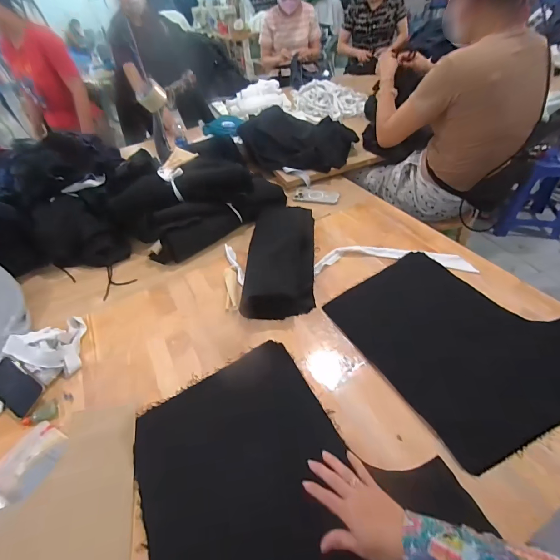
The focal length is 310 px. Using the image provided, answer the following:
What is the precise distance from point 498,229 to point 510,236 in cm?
7.3

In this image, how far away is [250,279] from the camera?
2.553 feet

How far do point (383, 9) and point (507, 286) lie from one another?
2.25 meters

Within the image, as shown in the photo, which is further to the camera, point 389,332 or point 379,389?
point 389,332

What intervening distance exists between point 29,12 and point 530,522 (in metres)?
2.44

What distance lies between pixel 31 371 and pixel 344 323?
2.374ft

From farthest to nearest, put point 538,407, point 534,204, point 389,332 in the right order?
point 534,204
point 389,332
point 538,407

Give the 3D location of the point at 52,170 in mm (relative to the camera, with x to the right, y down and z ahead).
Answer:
(-726, -348, 944)

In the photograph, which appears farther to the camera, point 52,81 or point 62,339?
point 52,81

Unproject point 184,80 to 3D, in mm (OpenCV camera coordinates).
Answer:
(-399, -830, 1238)

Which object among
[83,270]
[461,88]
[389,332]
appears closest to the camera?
[389,332]

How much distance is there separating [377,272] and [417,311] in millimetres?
148

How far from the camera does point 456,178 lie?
1043mm

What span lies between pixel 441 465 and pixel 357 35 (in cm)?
259.6

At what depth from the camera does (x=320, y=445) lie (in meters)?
0.57

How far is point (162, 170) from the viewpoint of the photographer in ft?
3.15

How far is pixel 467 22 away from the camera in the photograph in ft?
2.90

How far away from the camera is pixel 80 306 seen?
81.5cm

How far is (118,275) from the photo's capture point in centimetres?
91.6

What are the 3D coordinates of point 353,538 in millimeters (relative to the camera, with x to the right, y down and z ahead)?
(93, 333, 434)

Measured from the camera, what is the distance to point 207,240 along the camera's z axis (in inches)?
38.23

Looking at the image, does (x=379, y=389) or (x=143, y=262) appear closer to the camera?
(x=379, y=389)

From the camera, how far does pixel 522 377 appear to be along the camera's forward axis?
56.3cm
